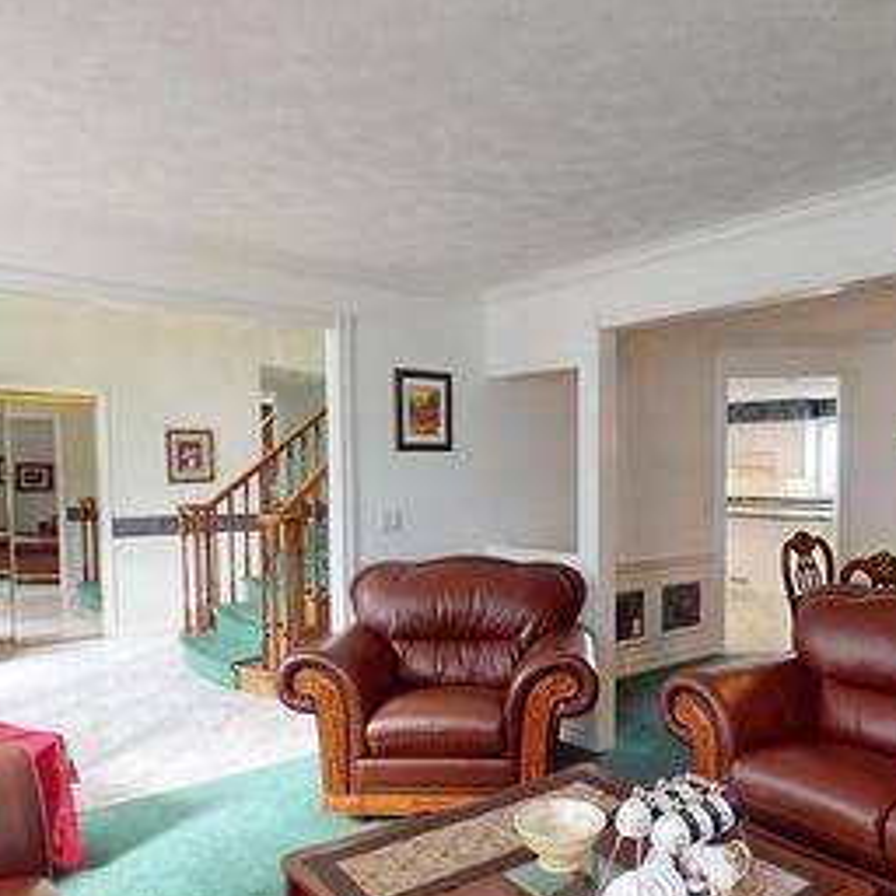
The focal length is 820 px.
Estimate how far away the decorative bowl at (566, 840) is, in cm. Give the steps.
Opposite edges: (513, 822), (608, 822)
Real size ≈ 22.0 cm
Size in the image = 608 - 513 = 95 px
Depth = focal length × real size / size in the image = 820 × 22.0 / 95 = 189.9 cm
